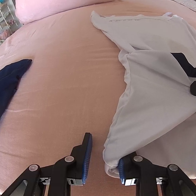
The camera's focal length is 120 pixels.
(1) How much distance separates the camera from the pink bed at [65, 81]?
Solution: 190 mm or so.
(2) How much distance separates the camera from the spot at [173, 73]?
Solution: 128 mm or so.
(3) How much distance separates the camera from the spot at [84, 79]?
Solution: 184 mm or so.
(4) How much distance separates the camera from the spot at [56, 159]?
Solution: 116 mm or so.
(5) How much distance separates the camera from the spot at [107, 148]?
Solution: 100 mm or so.
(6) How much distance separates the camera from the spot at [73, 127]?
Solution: 137 mm or so.
